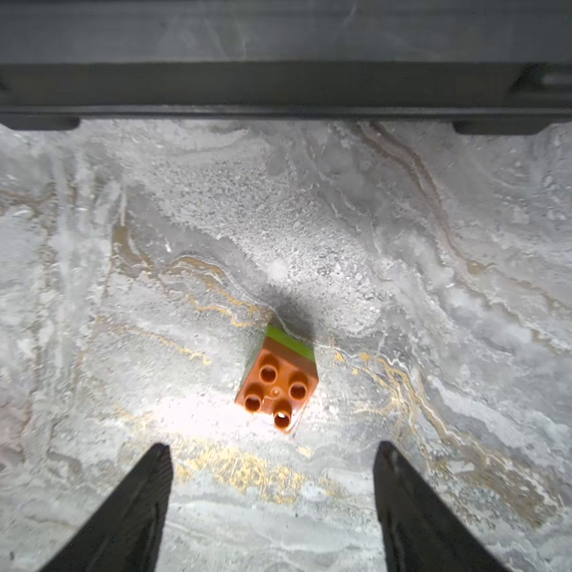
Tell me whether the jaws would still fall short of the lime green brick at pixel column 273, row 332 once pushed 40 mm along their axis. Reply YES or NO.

YES

